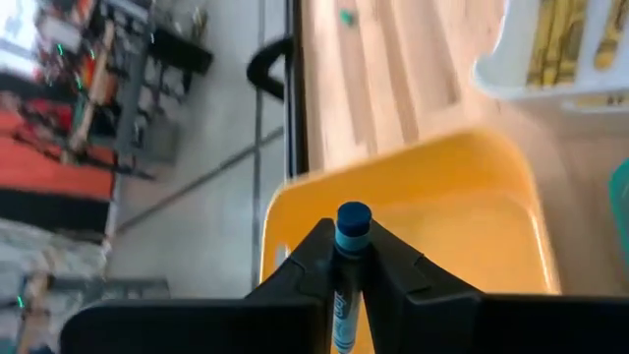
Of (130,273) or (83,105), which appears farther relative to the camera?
(130,273)

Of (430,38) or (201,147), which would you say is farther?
(201,147)

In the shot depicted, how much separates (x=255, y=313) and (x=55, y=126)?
3.906m

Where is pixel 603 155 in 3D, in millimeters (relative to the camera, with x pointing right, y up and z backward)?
(173, 14, -189)

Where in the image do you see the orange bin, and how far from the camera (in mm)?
(462, 210), 239 mm

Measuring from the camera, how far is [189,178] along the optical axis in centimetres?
286.0

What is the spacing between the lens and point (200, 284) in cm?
223.8

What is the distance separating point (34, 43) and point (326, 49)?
405.4 cm

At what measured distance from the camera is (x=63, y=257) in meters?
3.320

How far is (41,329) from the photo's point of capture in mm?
2700

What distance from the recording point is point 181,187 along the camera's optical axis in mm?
2948

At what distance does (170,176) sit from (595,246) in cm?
346.5

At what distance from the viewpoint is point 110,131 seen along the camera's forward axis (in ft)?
10.026

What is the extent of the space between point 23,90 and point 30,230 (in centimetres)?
137.8

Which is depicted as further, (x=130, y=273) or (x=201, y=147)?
(x=130, y=273)

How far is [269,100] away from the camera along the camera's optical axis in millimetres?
2159

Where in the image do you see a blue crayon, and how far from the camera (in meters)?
(351, 258), 0.082 meters

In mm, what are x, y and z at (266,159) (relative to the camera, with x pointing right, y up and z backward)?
(-314, 125, -2015)

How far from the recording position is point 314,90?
1.354 ft
